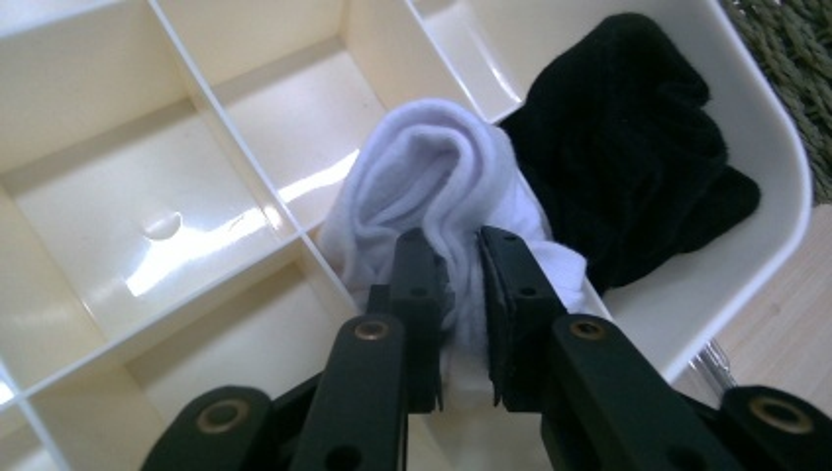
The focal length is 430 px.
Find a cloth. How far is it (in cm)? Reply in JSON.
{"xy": [640, 189], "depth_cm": 10.5}
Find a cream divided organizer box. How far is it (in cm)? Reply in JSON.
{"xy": [240, 110], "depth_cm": 14.1}
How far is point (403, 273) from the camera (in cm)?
7.5
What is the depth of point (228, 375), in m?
0.128
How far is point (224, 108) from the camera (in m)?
0.140
